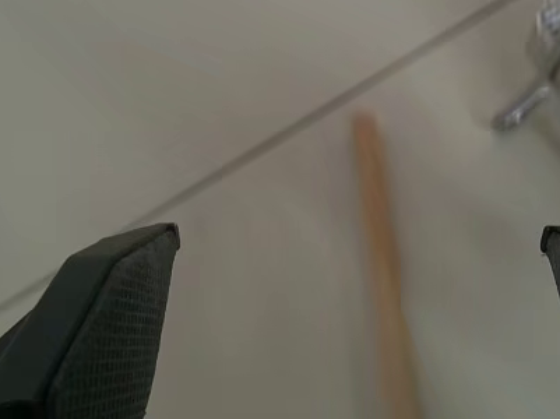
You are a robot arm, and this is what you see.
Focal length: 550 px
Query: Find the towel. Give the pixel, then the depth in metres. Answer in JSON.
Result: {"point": null, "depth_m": null}
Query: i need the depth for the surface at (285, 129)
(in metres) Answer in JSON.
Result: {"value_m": 0.169}
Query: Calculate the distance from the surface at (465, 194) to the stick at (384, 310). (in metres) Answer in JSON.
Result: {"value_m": 0.041}
